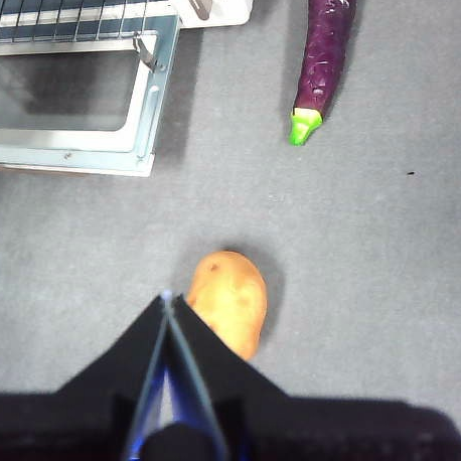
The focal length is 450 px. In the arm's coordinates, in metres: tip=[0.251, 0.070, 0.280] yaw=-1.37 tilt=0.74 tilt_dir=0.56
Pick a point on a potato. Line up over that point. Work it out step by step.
Potato: at (229, 300)
Spot straight below the gripper: (267, 346)
Gap right in the image ≈ -0.021 m
Gap up in the image ≈ 0.031 m
Image right, in the arm's axes = (cos(yaw), sin(yaw)) = (cos(-1.37), sin(-1.37)) = (0.199, -0.980)
Image up, in the arm's axes = (-sin(yaw), cos(yaw)) = (0.980, 0.199)
Move = gap right * image right + gap up * image up = -0.021 * (0.199, -0.980) + 0.031 * (0.980, 0.199) = (0.026, 0.027) m
New position = tip + move = (0.251, 0.070) + (0.026, 0.027) = (0.277, 0.097) m
Distance to move = sqrt(0.026^2 + 0.027^2) = 0.037 m
Lined up before the move (within 0.02 m)? 0.037 >= 0.02, so no
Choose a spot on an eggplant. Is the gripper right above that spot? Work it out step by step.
Eggplant: at (323, 53)
Spot straight below the gripper: (267, 346)
Gap right in the image ≈ 0.064 m
Gap up in the image ≈ 0.239 m
Image right, in the arm's axes = (cos(yaw), sin(yaw)) = (cos(-1.37), sin(-1.37)) = (0.199, -0.980)
Image up, in the arm's axes = (-sin(yaw), cos(yaw)) = (0.980, 0.199)
Move = gap right * image right + gap up * image up = 0.064 * (0.199, -0.980) + 0.239 * (0.980, 0.199) = (0.247, -0.015) m
New position = tip + move = (0.251, 0.070) + (0.247, -0.015) = (0.498, 0.055) m
Distance to move = sqrt(0.247^2 + (-0.015)^2) = 0.247 m
Lined up (within 0.02 m)? 0.247 >= 0.02, so no
